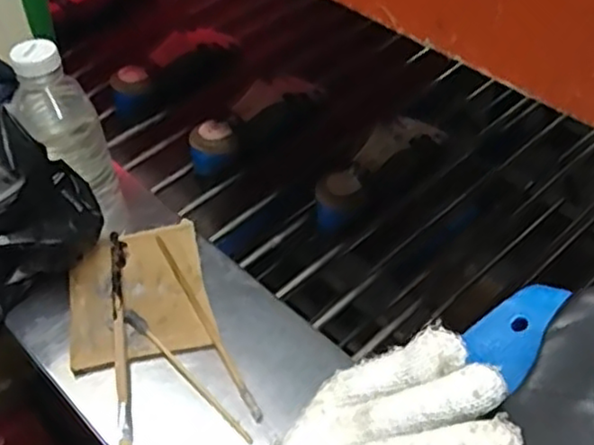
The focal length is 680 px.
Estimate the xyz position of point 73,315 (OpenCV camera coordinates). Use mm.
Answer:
(-249, 104, 745)

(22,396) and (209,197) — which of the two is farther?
(22,396)

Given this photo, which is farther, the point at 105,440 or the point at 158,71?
the point at 158,71

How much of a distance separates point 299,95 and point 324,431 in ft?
2.577

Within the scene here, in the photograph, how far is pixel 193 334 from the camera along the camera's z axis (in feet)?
2.368

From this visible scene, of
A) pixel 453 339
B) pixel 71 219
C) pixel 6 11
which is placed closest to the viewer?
pixel 453 339

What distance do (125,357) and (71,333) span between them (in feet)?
0.237

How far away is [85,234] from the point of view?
75.5 centimetres

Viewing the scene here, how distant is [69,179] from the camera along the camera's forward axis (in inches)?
30.81

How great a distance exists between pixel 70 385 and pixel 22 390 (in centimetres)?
51.0

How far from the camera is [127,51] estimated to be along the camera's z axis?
4.048 ft

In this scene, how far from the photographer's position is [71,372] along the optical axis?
0.695 metres

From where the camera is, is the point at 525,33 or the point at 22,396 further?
the point at 22,396

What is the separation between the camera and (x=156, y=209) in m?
0.884

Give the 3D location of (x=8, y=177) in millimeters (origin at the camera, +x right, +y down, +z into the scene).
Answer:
(-299, -46, 699)

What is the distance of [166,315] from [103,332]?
69 mm

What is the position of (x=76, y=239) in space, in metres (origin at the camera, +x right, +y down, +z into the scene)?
(-0.242, 0.019, 0.740)

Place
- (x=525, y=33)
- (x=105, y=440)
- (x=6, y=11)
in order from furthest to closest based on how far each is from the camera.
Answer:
(x=6, y=11), (x=105, y=440), (x=525, y=33)

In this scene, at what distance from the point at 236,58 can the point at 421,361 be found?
0.972 metres

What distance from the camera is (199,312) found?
0.742 meters

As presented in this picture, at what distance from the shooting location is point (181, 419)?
67.4 cm

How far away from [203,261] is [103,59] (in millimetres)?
570

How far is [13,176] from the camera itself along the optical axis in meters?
0.700
